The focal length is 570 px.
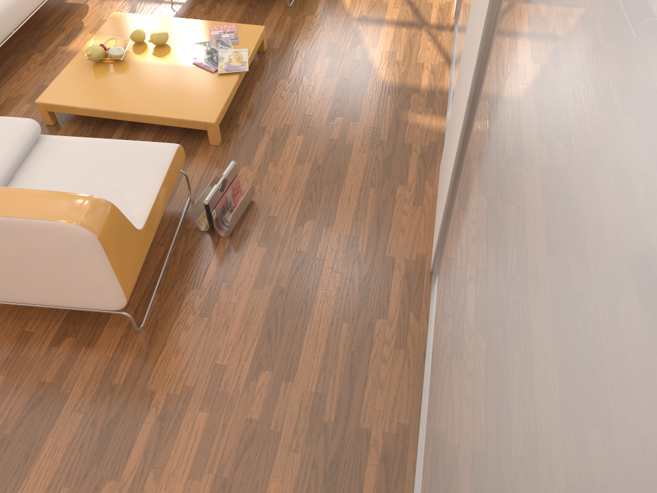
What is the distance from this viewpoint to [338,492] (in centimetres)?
186

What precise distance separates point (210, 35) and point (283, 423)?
2455 mm

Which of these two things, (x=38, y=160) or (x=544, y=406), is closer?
(x=544, y=406)

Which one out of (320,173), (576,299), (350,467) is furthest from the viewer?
(320,173)

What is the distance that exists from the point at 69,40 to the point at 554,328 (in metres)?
3.96

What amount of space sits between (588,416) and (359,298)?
1917 millimetres

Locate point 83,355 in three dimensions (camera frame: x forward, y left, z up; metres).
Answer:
(2.20, 0.95, -0.42)

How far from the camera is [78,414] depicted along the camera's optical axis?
2.04 meters

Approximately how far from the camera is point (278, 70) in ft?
11.5

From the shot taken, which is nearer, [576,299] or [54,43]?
[576,299]

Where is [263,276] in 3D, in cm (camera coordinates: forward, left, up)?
(245, 28, -13)

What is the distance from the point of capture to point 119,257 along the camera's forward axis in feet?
6.42

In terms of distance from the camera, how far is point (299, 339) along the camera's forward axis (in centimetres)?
224

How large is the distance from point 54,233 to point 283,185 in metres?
1.23

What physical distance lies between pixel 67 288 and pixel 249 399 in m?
0.76

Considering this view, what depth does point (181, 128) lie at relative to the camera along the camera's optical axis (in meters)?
3.12

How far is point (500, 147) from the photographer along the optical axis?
112cm

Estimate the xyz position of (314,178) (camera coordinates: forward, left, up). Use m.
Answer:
(2.86, 0.07, 0.34)

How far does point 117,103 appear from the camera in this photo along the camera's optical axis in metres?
3.01

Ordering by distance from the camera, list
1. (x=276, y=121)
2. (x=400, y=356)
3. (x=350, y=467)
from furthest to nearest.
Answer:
(x=276, y=121) → (x=400, y=356) → (x=350, y=467)

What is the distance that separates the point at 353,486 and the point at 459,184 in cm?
106

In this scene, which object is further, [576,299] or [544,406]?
[544,406]

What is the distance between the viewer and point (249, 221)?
266cm
